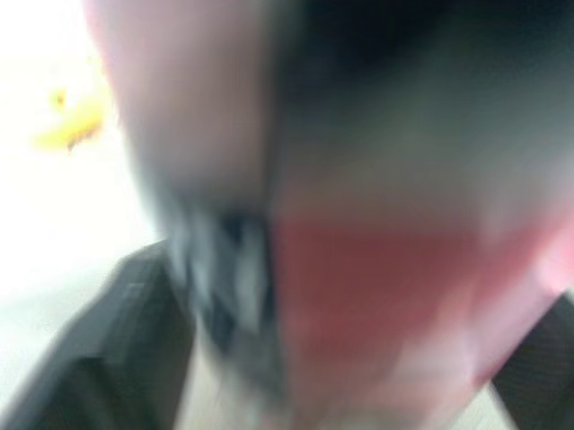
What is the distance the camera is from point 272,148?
0.08 meters

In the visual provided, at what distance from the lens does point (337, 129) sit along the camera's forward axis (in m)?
0.08

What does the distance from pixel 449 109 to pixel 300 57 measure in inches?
1.34

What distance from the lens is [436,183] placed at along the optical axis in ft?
0.26

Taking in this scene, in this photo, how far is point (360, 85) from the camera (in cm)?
7.4

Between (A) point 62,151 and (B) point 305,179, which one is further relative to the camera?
(A) point 62,151

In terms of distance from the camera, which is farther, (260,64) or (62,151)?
(62,151)

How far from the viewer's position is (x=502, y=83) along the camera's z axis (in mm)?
72

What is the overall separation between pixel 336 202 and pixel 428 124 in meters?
0.03

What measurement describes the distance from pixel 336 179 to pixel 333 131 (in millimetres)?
11

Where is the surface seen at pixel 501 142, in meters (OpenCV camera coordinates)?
(0.047, -0.016, 0.077)

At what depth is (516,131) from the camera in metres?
0.08

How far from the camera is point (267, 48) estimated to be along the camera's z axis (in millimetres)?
78

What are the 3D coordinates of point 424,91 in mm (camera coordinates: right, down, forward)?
(29, -26, 74)

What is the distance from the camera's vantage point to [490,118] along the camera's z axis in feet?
0.25

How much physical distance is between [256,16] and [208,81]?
22 millimetres

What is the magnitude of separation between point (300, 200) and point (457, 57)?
0.145 ft

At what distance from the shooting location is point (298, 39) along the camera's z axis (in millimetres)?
75

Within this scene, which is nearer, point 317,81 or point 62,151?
point 317,81

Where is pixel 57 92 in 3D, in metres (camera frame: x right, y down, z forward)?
(-0.161, -0.086, 0.246)
